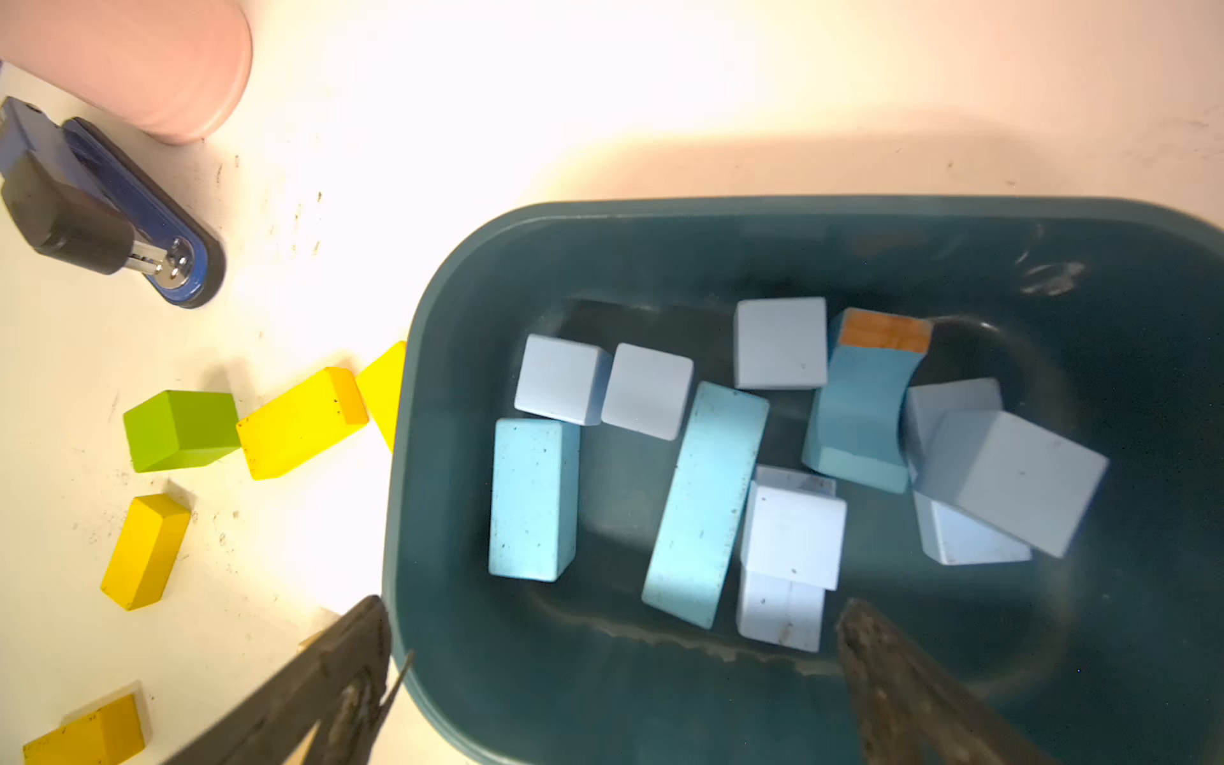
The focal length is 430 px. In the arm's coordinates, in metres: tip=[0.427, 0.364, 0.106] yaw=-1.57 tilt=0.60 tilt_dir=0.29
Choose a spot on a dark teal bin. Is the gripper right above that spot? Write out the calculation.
Dark teal bin: at (425, 396)
Spot straight below the gripper: (653, 536)
Error right in the image ~ -0.073 m
Error up in the image ~ 0.050 m
Image right, in the arm's axes = (cos(yaw), sin(yaw)) = (cos(-1.57), sin(-1.57)) = (0.001, -1.000)
Image up, in the arm's axes = (-sin(yaw), cos(yaw)) = (1.000, 0.001)
Move = error right * image right + error up * image up = -0.073 * (0.001, -1.000) + 0.050 * (1.000, 0.001) = (0.050, 0.073) m
Goal = tip + move = (0.427, 0.364) + (0.050, 0.073) = (0.477, 0.437) m
Length of the move = sqrt(0.050**2 + 0.073**2) = 0.088 m
Lined up (within 0.02 m)? 0.088 >= 0.02, so no
